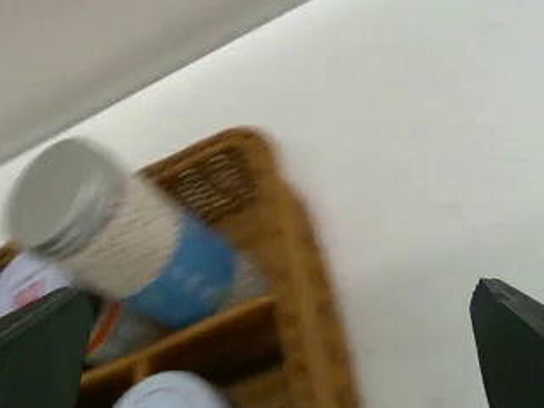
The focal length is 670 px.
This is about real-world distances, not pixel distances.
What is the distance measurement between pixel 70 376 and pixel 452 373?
239 mm

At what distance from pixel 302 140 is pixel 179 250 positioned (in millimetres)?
166

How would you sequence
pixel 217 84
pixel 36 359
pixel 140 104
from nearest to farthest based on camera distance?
1. pixel 36 359
2. pixel 217 84
3. pixel 140 104

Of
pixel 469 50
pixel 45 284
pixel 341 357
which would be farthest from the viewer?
pixel 469 50

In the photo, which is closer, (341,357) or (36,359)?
(36,359)

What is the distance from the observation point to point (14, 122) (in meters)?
0.677

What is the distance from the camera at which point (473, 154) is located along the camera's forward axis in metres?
0.392

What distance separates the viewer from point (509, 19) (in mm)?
430

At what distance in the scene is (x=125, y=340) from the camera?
38.4 centimetres

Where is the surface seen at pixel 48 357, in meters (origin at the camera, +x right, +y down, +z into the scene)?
(-0.041, 0.029, 0.126)

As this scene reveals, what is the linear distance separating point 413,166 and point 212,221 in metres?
0.140

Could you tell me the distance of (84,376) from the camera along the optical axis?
0.377 meters

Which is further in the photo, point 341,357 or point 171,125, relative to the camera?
point 171,125

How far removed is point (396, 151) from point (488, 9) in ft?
0.392

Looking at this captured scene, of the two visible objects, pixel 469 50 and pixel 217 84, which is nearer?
pixel 469 50

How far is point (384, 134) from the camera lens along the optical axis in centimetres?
43.5

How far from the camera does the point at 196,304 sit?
35.1 cm

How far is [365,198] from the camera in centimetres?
41.5

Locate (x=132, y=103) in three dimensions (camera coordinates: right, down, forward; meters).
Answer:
(-0.124, -0.089, 0.604)

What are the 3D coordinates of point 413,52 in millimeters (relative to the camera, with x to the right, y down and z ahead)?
(98, -104, 459)

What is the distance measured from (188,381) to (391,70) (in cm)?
27.1

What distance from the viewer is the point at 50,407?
0.126 metres

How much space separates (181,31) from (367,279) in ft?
1.073
